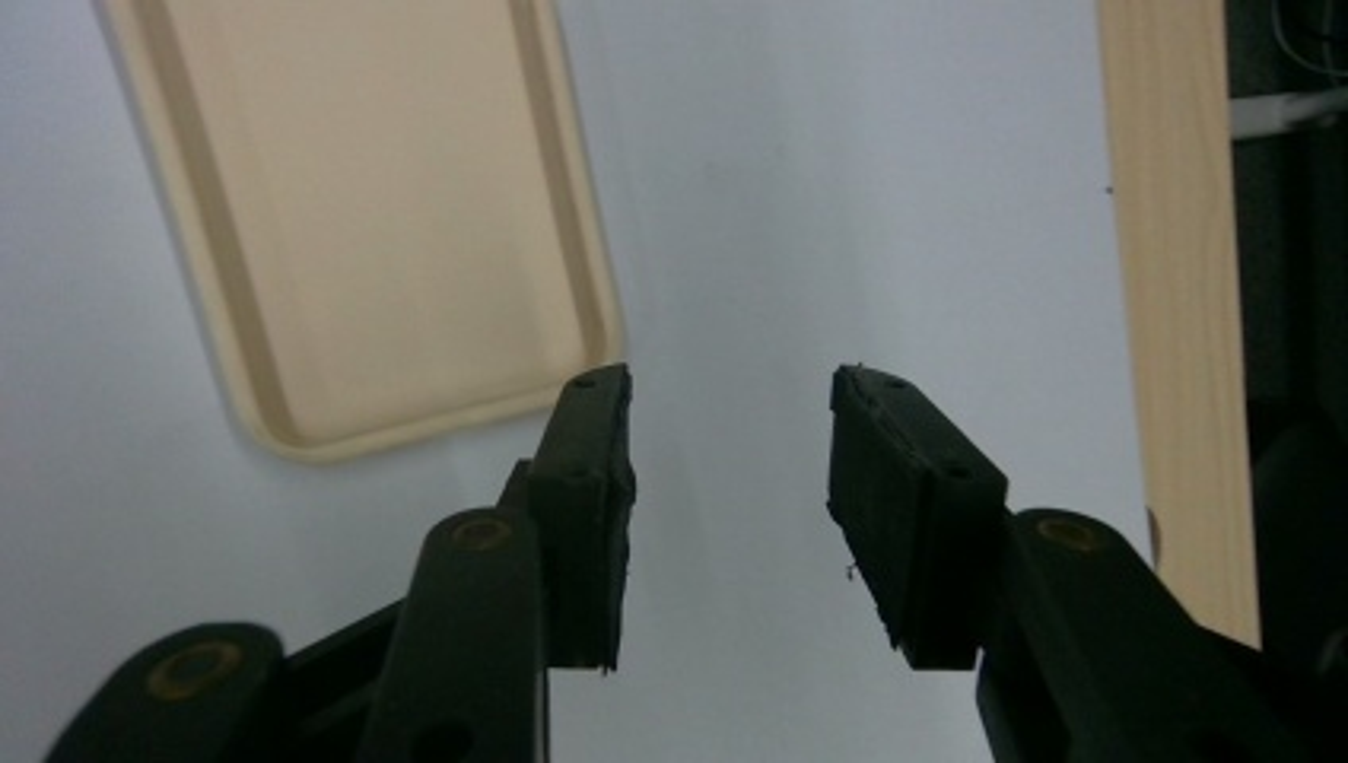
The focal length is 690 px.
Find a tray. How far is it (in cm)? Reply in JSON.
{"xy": [364, 128], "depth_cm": 14.6}
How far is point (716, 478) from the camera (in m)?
0.184
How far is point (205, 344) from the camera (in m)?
0.140
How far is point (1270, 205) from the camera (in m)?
1.208
